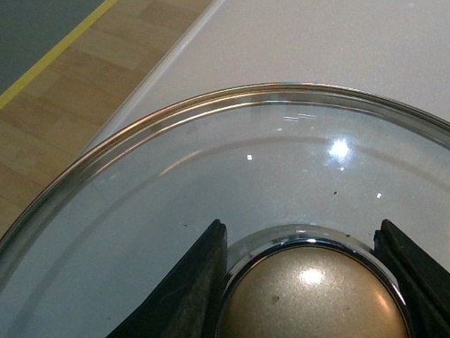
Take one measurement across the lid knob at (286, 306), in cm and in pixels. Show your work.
Physical size ≈ 3.8 cm
Edges: (225, 306), (398, 306)
Apparent size = 398 - 225 = 173 px
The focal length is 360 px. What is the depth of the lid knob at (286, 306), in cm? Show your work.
Distance from the camera = focal length · physical size / apparent size = 360 · 3.8 / 173 = 7.9 cm
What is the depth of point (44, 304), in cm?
15.2
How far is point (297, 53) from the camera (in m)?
0.238
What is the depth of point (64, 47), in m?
1.441
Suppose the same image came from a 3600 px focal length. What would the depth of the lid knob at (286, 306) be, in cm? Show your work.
Distance from the camera = focal length · physical size / apparent size = 3600 · 3.8 / 173 = 79.1 cm
